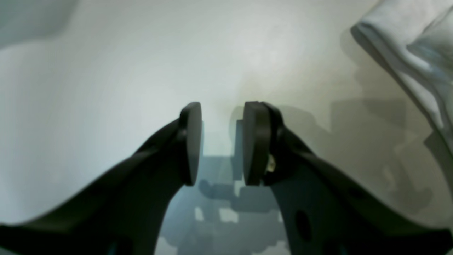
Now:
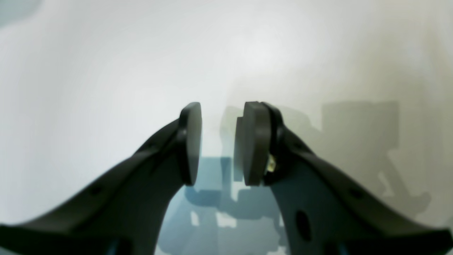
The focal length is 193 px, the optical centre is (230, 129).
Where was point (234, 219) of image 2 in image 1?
[237, 214]
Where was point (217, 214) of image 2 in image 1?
[220, 209]
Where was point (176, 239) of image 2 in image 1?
[181, 234]
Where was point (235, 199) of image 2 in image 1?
[237, 195]
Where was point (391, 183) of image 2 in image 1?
[395, 181]
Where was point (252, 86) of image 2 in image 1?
[257, 82]
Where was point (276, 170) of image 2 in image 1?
on the gripper
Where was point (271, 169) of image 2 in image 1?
on the gripper
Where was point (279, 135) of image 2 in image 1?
on the gripper
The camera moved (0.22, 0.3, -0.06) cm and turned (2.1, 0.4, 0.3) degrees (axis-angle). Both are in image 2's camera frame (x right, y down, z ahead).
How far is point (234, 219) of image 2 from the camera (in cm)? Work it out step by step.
Match in image 1: (237, 214)
Lens distortion: small
Without the rotation = (237, 214) rotated by (-2.1, -0.4, -0.3) degrees = (236, 223)
Shift in y = 223 − 219 = 4 px, too small to triangulate
Depth by eye ≈ 14.3 cm
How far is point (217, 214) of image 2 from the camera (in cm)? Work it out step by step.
Match in image 1: (220, 209)
Lens distortion: small
Without the rotation = (220, 209) rotated by (-2.1, -0.4, -0.3) degrees = (219, 218)
Shift in y = 218 − 214 = 4 px, too small to triangulate
Depth by eye ≈ 14.4 cm
